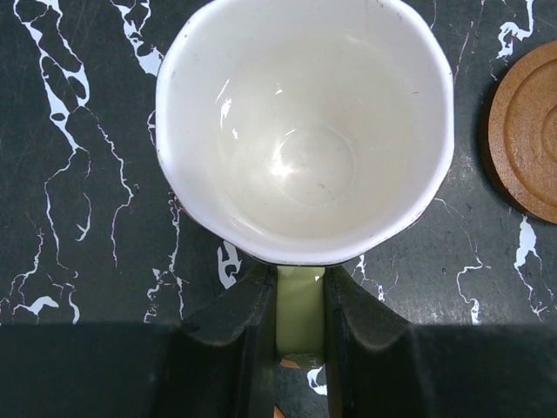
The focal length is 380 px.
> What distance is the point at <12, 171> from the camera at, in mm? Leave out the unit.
222
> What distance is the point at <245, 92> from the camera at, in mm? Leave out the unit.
117
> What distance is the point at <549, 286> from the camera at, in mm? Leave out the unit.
215
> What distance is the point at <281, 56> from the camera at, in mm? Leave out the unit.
114
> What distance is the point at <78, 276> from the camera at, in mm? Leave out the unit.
221
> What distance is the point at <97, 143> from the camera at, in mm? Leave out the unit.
221
